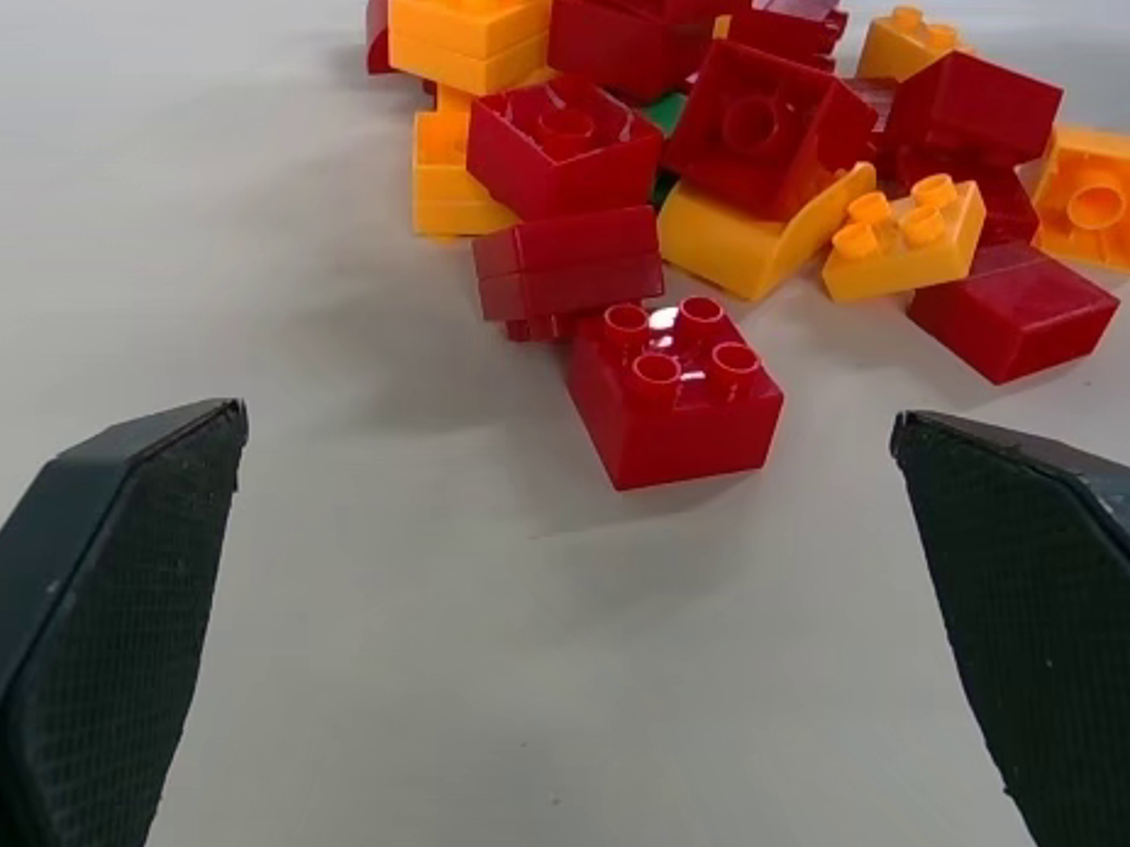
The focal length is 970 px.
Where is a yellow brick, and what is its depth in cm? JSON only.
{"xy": [892, 247], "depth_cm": 22.1}
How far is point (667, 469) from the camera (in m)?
0.184
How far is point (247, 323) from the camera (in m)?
0.212
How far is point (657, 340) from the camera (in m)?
0.192
